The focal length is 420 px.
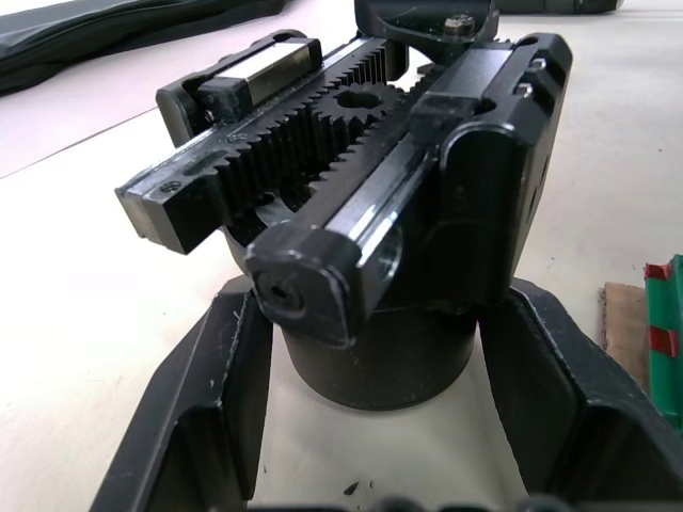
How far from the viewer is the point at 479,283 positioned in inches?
2.48

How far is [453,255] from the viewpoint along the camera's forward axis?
2.43 inches

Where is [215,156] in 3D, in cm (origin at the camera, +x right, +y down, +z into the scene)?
(-1.9, -1.5, 6.2)

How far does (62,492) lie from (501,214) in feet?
0.351

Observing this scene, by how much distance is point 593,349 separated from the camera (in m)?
0.062

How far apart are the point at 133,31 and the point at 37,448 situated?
1.590ft

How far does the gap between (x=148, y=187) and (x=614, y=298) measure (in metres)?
0.115

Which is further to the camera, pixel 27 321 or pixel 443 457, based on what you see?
pixel 27 321

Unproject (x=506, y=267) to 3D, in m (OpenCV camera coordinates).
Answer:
(0.024, 0.002, 0.061)

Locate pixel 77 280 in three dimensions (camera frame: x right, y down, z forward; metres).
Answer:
(-0.098, 0.009, 0.155)

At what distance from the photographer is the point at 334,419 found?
3.89 inches

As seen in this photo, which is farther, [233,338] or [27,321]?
[27,321]

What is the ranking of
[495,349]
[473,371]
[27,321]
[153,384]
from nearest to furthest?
[153,384] < [495,349] < [473,371] < [27,321]

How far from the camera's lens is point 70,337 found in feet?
0.430

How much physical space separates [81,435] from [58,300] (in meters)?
0.063

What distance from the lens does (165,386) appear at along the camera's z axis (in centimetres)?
6.0

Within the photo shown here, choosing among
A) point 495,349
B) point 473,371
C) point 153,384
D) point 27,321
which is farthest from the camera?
point 27,321

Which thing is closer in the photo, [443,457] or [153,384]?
[153,384]

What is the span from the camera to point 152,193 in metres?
0.061

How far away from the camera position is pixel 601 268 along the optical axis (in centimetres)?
12.5

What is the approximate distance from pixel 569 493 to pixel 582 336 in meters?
0.023

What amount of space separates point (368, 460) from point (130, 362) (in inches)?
2.88

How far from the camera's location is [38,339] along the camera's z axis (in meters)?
0.132
